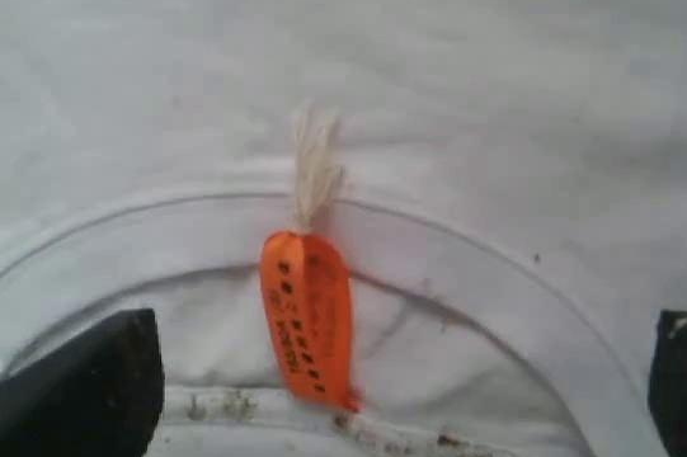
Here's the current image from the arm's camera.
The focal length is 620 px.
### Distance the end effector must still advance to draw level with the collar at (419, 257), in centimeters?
About 3.5 centimeters.

